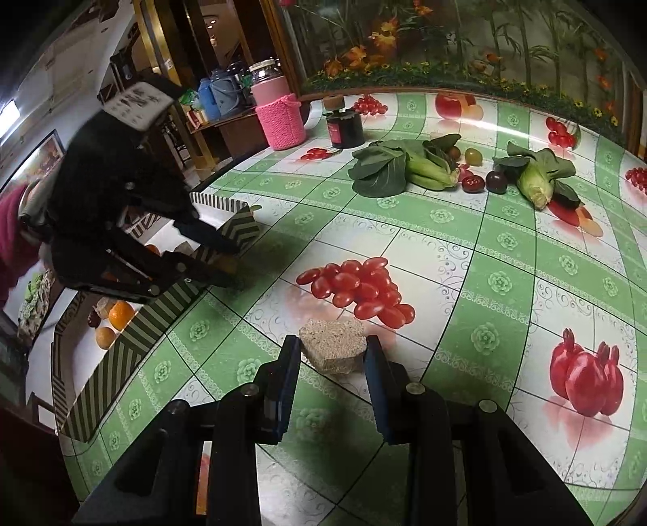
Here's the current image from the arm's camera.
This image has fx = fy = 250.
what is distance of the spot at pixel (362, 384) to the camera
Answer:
13.5 centimeters
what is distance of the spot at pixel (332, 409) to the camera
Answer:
12.9 centimeters
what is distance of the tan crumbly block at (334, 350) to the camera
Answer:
10.6 centimeters
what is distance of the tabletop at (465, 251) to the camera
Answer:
18.0 centimeters
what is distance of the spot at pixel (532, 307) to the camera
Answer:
13.4 centimeters
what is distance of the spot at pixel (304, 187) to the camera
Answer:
29.9 centimeters
